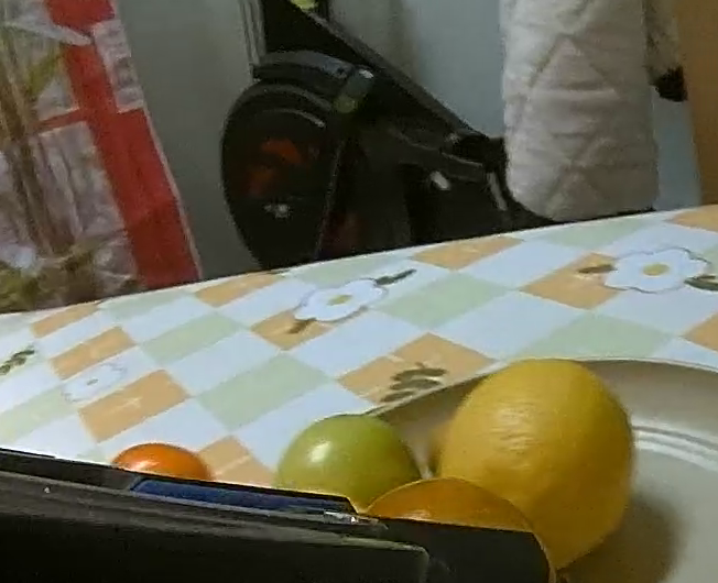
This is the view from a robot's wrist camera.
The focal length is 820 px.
* **the spot at (434,0) vs the spot at (14,371) depth delta:** 908 millimeters
* **the spot at (395,449) distance from lens:** 242 millimeters
* **farthest of the spot at (158,246) and the spot at (60,386):** the spot at (158,246)
